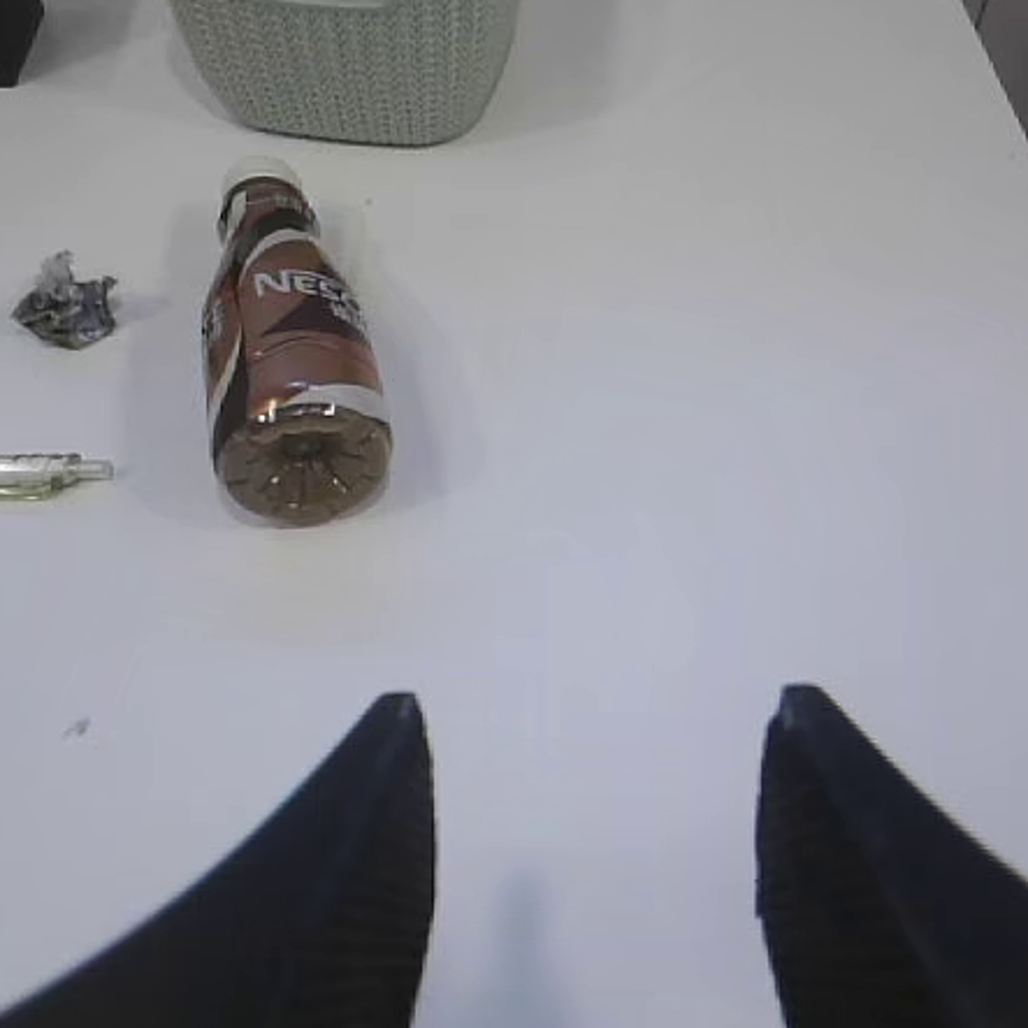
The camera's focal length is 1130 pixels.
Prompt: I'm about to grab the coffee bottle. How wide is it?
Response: 5.3 centimeters

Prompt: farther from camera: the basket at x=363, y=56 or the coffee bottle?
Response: the basket

